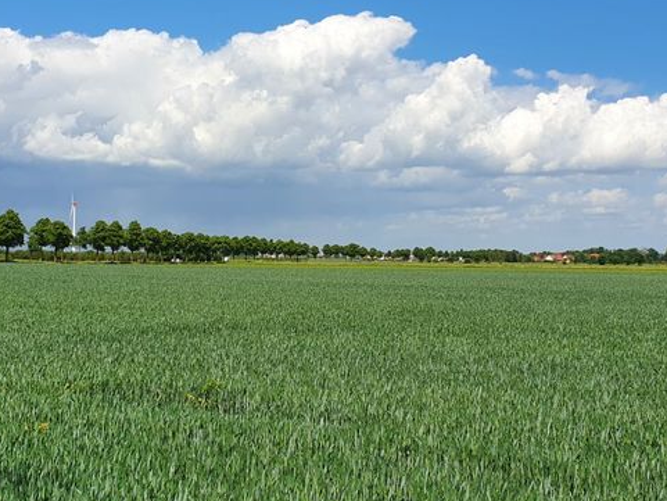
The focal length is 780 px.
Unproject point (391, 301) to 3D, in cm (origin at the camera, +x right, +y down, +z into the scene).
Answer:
(321, 293, 4388)

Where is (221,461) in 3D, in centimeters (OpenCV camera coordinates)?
(-120, 225, 823)

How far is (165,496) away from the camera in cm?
671

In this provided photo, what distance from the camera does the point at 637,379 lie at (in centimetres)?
1645

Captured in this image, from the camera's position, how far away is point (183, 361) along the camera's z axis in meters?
16.9

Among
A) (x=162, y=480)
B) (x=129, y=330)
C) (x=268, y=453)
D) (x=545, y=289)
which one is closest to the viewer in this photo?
(x=162, y=480)

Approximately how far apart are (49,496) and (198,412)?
176 inches

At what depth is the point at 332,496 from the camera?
23.1 feet

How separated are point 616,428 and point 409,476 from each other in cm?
447

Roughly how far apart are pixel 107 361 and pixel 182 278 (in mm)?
61018

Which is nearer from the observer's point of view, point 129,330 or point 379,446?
point 379,446

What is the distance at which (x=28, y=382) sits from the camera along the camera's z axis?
1335 centimetres

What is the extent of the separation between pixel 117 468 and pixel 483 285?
67.1 meters

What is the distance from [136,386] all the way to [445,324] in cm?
1727

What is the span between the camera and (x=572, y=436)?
1044 cm

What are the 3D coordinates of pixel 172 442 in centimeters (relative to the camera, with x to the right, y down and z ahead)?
(-191, 227, 911)

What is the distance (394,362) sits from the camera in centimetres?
1765

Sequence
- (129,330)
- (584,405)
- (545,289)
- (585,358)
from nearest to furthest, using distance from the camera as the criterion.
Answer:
(584,405) < (585,358) < (129,330) < (545,289)

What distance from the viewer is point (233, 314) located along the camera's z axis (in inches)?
1241

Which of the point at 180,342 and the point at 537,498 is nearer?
the point at 537,498

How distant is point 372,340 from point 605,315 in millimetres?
17483

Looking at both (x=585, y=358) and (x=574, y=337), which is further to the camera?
(x=574, y=337)

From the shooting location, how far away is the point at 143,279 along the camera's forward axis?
2727 inches
